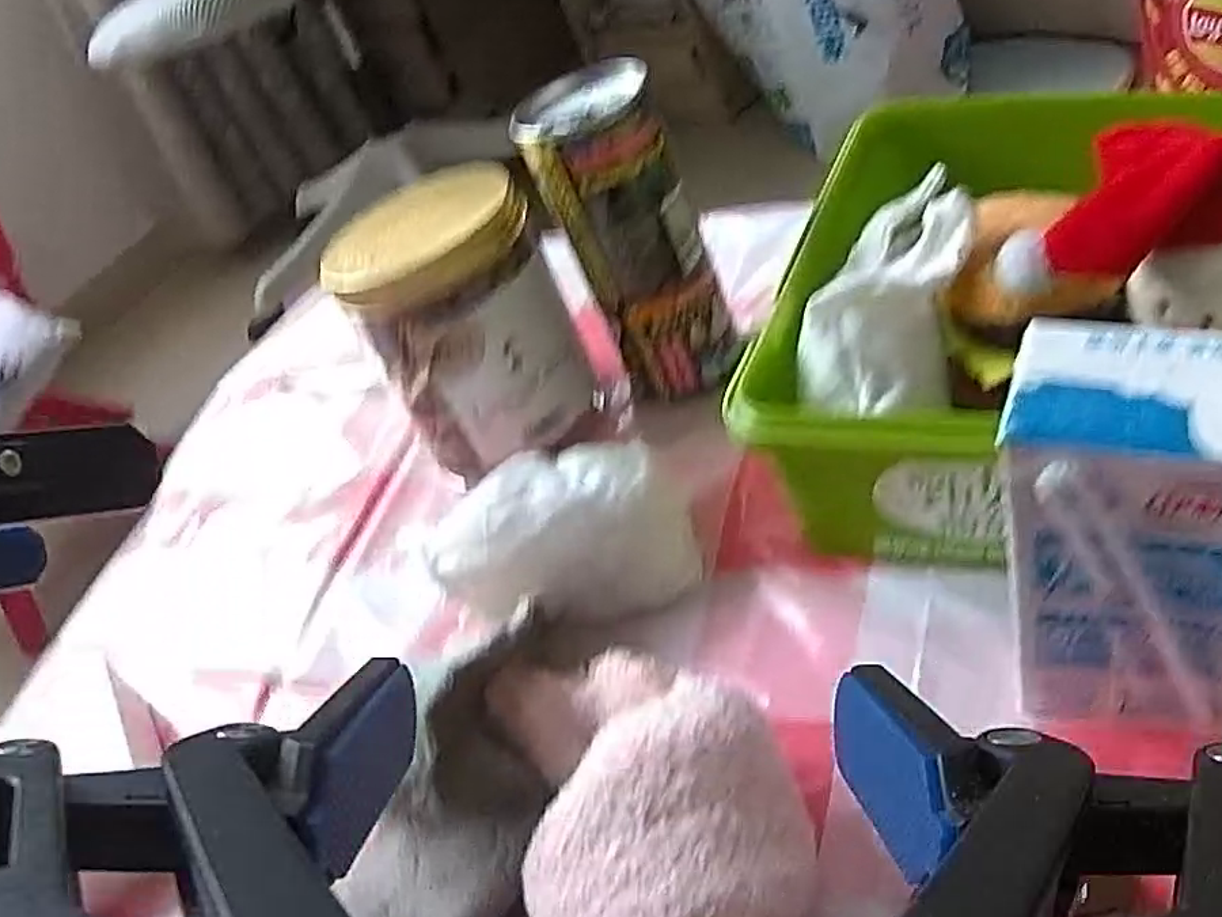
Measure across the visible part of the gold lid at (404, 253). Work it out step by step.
Physical size ≈ 7.9 cm
Edges: (334, 297), (515, 185)
Size in pixels = √((515 − 334)² + (297 − 185)²) = 213 px
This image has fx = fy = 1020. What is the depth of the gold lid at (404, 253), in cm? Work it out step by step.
Distance = focal length × physical size / size in pixels = 1020 × 7.9 / 213 = 37.8 cm
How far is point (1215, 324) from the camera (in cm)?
24.1
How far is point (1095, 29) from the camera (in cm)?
112.9
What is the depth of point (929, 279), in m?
0.296
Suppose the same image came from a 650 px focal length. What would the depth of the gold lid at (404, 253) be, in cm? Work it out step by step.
Distance = focal length × physical size / size in pixels = 650 × 7.9 / 213 = 24.1 cm
